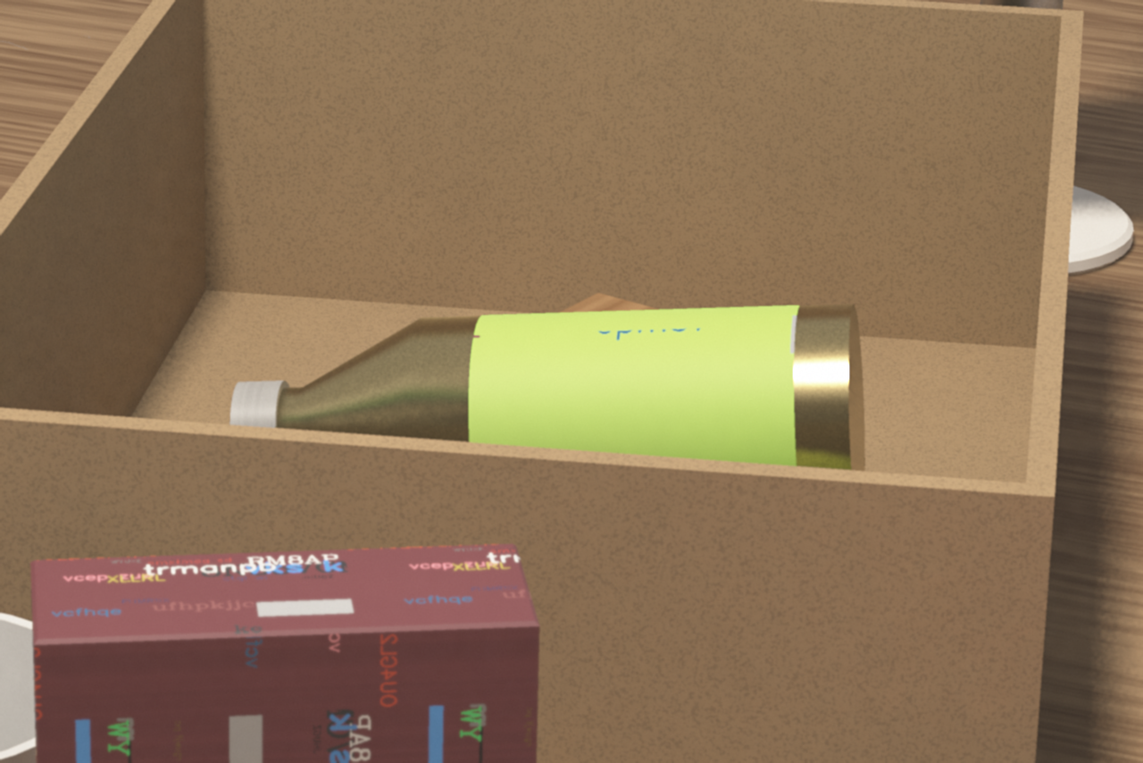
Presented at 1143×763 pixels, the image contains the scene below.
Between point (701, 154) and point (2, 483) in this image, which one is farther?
point (701, 154)

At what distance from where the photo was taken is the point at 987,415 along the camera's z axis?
4.476 ft

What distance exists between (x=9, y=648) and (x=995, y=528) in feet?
0.79

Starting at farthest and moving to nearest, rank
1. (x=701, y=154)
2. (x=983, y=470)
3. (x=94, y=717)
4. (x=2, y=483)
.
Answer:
1. (x=701, y=154)
2. (x=983, y=470)
3. (x=2, y=483)
4. (x=94, y=717)

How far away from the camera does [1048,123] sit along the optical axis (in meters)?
1.39

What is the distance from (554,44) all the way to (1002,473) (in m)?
0.21

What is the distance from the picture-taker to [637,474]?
1025mm

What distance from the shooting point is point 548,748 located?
105.6cm

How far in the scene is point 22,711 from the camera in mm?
1016

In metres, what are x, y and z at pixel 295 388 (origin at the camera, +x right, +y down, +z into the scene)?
(-0.079, 0.002, 1.199)

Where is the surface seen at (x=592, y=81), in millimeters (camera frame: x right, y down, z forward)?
(7, -100, 1404)

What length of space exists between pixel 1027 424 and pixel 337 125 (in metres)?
0.26

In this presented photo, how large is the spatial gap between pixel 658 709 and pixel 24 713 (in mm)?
157

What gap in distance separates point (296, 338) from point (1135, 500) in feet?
0.95

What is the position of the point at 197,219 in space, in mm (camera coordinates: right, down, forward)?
(-127, -55, 1429)

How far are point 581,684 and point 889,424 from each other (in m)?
0.33

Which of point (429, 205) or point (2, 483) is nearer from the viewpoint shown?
point (2, 483)

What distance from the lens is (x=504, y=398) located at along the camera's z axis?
45.75 inches

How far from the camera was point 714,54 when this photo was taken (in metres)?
1.40

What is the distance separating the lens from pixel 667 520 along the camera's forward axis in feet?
3.38

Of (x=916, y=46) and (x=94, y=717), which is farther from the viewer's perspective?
(x=916, y=46)

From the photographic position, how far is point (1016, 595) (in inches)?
40.32

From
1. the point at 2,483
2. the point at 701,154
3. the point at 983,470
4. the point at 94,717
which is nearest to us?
the point at 94,717
